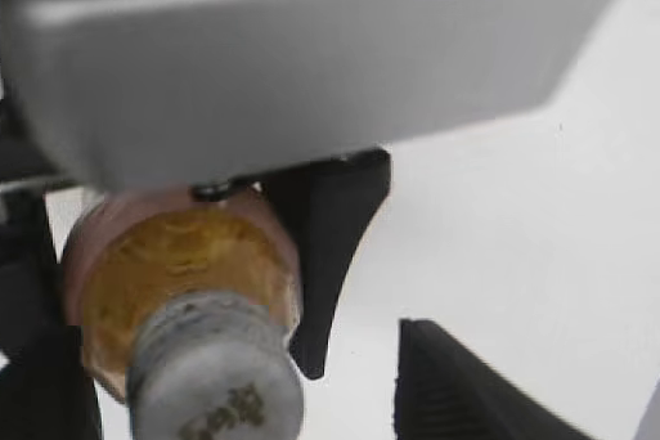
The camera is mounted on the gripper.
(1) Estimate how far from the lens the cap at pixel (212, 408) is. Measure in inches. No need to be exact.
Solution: 4 inches from the camera.
